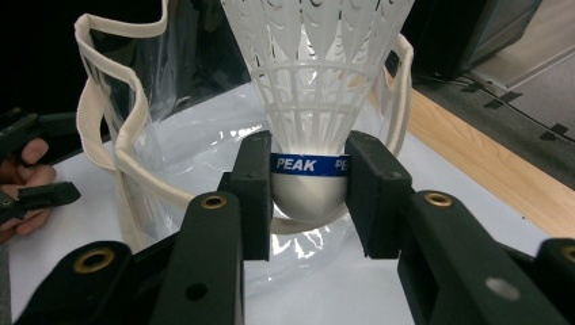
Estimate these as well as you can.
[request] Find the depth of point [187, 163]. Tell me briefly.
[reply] The distance between the lens and point [187, 163] is 0.402m.
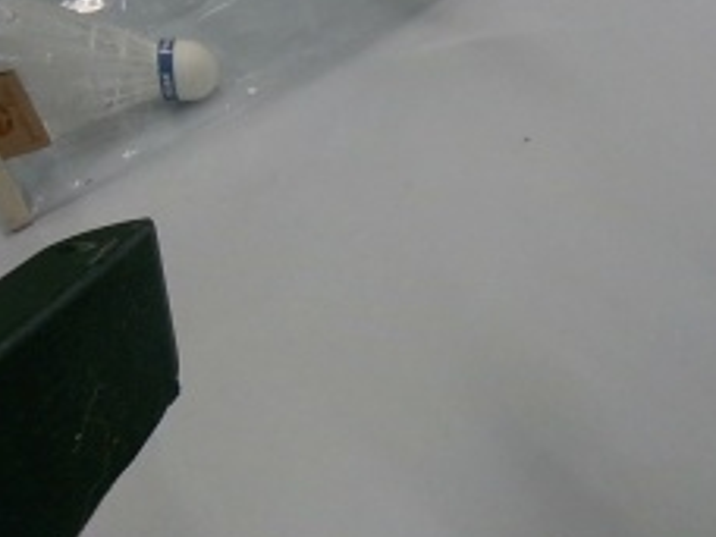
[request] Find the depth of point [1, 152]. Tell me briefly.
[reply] The distance between the lens and point [1, 152] is 0.273m.
